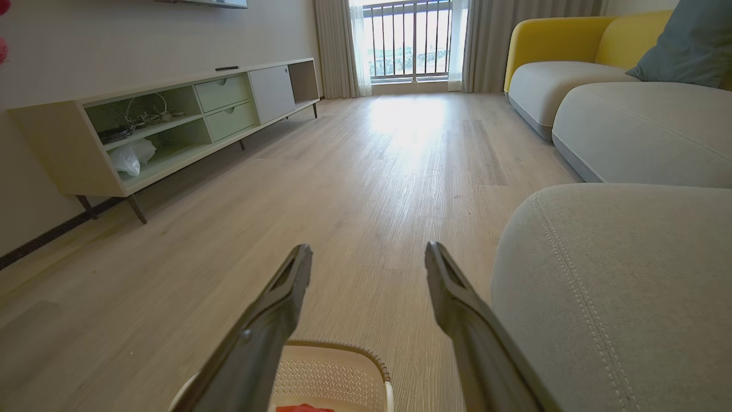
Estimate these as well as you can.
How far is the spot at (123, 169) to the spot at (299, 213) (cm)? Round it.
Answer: approx. 72 cm
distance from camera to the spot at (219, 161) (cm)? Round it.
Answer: approx. 178 cm
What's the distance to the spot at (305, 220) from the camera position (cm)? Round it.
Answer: approx. 108 cm
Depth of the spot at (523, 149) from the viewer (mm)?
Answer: approx. 1492 mm
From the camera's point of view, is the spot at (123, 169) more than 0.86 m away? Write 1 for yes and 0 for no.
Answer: 1
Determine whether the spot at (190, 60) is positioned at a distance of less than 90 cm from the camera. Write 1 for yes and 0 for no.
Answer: 0
